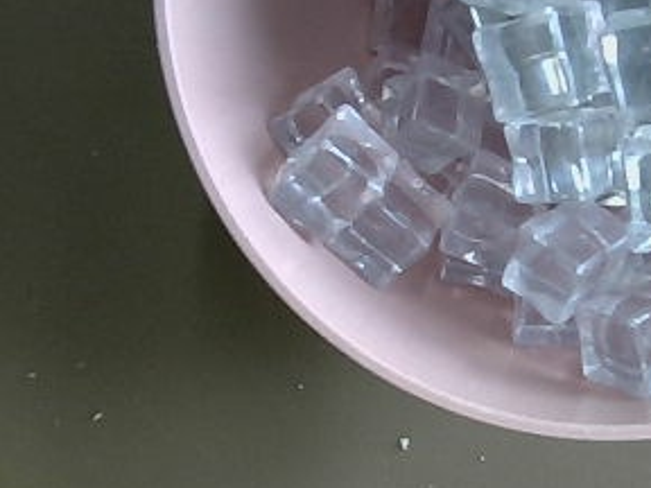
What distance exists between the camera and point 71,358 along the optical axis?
0.34 meters

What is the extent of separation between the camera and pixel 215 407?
33.8 centimetres

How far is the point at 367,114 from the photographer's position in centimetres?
27.9

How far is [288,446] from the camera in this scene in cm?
33.6

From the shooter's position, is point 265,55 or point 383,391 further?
point 383,391

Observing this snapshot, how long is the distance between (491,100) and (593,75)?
0.04 metres

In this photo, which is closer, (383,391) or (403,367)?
(403,367)

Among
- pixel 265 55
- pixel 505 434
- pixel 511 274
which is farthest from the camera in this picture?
pixel 505 434

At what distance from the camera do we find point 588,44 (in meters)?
0.23

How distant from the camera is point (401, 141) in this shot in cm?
27.0

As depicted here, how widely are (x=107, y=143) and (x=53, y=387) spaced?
8.0cm

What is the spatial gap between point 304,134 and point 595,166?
79 millimetres

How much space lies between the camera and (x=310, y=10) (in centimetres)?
29.5

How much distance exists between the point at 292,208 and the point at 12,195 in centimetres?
12.2

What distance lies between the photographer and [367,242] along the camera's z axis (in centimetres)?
26.5

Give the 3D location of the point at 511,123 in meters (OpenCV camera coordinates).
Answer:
(0.043, -0.028, 0.241)

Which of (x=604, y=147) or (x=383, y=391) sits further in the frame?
(x=383, y=391)

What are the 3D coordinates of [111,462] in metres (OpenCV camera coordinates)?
(-0.068, 0.071, 0.343)

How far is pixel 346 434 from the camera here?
13.13 inches

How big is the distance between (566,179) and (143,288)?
0.15m

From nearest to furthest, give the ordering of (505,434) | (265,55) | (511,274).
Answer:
(511,274), (265,55), (505,434)

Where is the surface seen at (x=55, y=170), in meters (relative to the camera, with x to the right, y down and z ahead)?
(-0.084, -0.023, 0.340)
